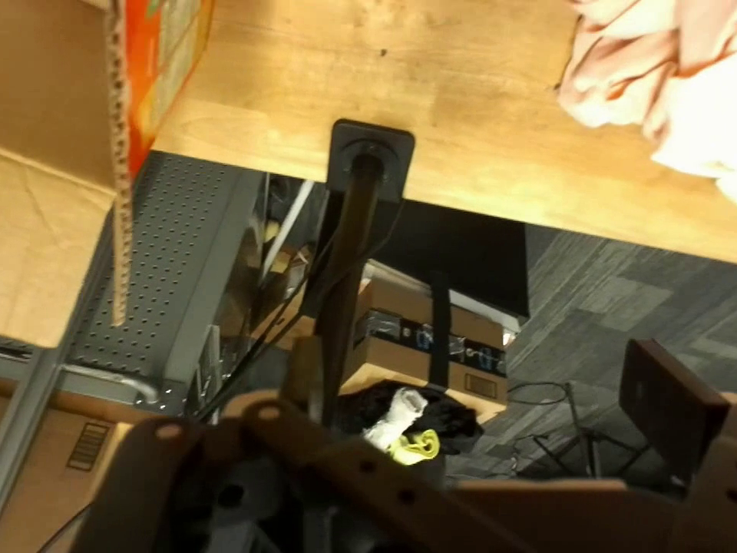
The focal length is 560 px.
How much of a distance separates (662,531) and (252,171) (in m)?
1.369

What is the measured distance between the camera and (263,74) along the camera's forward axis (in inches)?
18.55

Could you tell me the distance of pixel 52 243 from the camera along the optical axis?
352 mm

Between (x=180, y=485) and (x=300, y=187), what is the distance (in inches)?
65.54

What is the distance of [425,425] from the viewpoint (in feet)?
4.003

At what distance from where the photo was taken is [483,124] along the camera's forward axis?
0.481m

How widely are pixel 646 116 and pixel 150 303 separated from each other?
3.145 feet

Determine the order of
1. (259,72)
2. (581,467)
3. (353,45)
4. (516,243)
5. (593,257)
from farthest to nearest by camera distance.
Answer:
(581,467)
(593,257)
(516,243)
(259,72)
(353,45)

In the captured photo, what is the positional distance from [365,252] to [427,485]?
367 mm

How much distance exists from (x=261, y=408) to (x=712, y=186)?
51.5cm

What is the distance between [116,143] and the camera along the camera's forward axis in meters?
0.198

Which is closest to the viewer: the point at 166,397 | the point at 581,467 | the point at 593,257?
the point at 166,397

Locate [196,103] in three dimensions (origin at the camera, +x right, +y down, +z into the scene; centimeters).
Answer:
(-15.4, -15.4, 50.2)

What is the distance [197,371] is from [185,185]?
0.437 m

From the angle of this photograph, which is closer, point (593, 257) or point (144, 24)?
point (144, 24)

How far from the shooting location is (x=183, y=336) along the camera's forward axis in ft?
3.578

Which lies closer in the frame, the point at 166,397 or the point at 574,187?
the point at 574,187

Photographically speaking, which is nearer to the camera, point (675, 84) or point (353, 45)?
point (675, 84)

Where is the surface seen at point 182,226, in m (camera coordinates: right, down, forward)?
(-0.405, -0.109, 1.226)

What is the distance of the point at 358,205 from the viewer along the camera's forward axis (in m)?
0.479

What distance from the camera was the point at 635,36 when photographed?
14.45 inches

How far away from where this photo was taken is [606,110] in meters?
0.401

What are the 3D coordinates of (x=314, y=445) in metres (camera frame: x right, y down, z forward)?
(-0.010, 0.030, 0.101)
